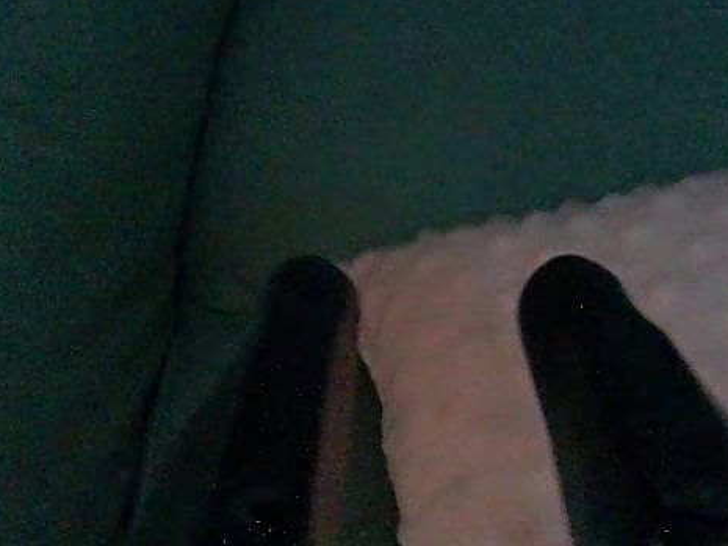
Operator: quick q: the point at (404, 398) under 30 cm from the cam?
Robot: Yes
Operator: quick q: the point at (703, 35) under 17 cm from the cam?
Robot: No
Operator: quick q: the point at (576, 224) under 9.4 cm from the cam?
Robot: No
